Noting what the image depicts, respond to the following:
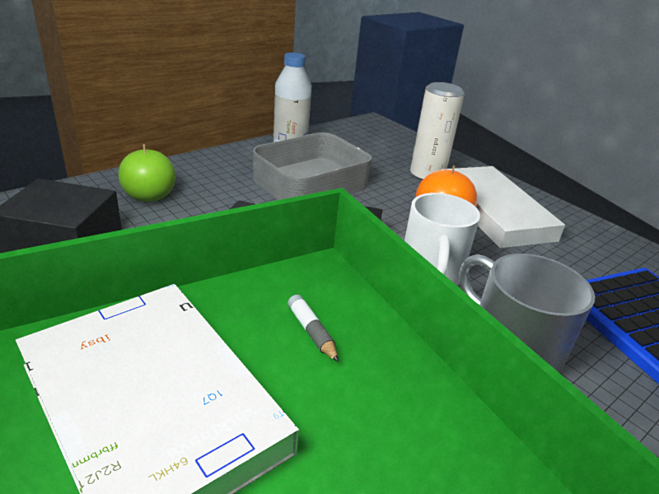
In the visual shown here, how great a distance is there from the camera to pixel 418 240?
1.802 ft

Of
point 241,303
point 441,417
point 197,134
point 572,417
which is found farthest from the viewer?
point 197,134

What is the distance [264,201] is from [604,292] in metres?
0.414

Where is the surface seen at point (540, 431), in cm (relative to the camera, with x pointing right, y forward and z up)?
(15.6, 39.3, -13.6)

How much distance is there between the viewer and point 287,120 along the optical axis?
31.70 inches

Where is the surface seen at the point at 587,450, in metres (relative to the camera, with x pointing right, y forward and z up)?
(0.175, 0.359, -0.138)

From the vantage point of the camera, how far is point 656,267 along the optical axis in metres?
0.647

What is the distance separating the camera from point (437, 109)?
0.726m

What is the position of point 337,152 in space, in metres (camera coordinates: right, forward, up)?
(0.012, 0.797, 0.141)

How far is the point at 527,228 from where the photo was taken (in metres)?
0.646

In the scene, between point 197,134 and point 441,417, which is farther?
point 197,134

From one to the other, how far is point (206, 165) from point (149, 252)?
0.298m

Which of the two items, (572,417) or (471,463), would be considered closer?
(572,417)

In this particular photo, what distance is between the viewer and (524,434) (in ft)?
1.341

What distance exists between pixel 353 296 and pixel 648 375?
11.09 inches

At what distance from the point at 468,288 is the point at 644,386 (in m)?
0.175

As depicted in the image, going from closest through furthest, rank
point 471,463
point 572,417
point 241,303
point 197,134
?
point 572,417
point 471,463
point 241,303
point 197,134

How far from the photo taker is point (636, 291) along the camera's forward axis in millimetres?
570

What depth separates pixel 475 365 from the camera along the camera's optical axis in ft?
1.447

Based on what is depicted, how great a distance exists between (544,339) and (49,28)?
1.559m

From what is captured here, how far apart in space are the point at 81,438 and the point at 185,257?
0.206 meters

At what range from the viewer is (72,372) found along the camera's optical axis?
393 mm
